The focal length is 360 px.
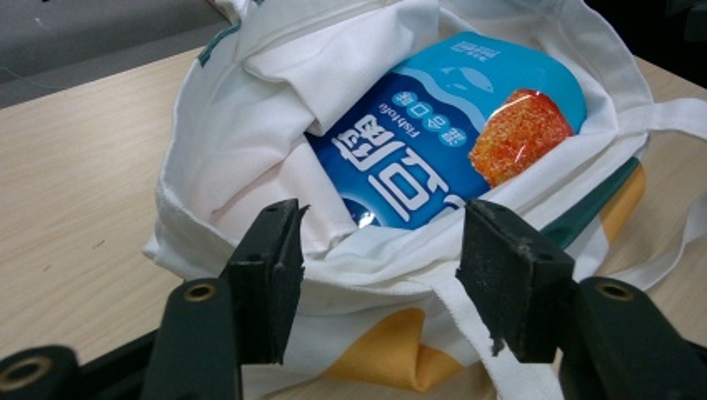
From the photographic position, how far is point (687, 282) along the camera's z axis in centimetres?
26.6

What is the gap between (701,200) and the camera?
0.826ft

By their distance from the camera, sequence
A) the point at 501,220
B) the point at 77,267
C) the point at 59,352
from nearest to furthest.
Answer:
the point at 59,352, the point at 501,220, the point at 77,267

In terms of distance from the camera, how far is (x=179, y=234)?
0.456 feet

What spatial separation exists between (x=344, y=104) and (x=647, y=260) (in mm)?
257

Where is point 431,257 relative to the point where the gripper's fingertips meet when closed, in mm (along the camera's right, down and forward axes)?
(24, 18, 44)

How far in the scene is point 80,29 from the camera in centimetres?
183.9

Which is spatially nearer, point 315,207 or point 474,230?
point 474,230

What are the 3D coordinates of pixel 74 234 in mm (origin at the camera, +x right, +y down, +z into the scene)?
(-209, 25, 268)

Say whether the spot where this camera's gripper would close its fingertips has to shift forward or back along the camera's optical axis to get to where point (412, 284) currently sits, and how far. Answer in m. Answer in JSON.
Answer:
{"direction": "forward", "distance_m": 0.036}

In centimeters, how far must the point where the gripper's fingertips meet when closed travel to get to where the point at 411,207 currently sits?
10.5

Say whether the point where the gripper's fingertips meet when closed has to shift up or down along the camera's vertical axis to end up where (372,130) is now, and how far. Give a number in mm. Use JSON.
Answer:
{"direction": "up", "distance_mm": 54}

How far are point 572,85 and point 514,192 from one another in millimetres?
123

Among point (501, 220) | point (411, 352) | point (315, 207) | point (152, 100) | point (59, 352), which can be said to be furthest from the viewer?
point (152, 100)

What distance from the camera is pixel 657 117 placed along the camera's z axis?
0.214m

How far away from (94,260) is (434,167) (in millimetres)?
245

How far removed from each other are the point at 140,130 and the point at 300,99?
0.198m

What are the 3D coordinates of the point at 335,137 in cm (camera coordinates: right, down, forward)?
(-1.2, -4.3, 24.5)

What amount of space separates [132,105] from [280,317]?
0.366 metres

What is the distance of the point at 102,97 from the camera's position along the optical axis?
14.22 inches

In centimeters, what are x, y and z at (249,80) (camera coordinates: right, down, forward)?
(-6.7, -7.7, 23.2)

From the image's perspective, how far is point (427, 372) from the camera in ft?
0.520

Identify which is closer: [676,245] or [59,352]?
[59,352]

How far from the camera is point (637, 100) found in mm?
229

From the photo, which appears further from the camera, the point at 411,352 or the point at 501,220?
the point at 411,352

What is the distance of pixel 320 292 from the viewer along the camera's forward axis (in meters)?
0.146

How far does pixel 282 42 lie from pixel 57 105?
0.266m
